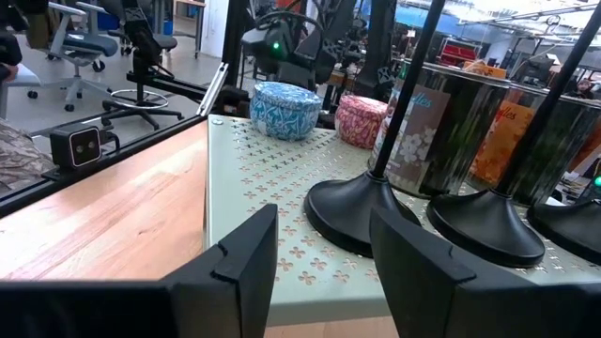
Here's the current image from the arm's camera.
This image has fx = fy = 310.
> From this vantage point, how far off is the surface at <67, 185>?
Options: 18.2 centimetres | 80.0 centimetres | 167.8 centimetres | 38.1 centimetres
38.1 centimetres
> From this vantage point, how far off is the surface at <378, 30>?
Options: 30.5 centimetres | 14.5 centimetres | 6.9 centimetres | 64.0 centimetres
64.0 centimetres
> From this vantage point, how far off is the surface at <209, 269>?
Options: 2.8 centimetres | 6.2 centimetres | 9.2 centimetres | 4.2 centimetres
6.2 centimetres
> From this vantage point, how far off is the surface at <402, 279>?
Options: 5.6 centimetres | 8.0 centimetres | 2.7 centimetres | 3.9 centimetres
8.0 centimetres
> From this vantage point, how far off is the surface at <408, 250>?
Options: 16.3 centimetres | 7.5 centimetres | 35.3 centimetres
7.5 centimetres
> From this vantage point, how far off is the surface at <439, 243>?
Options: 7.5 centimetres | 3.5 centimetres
7.5 centimetres
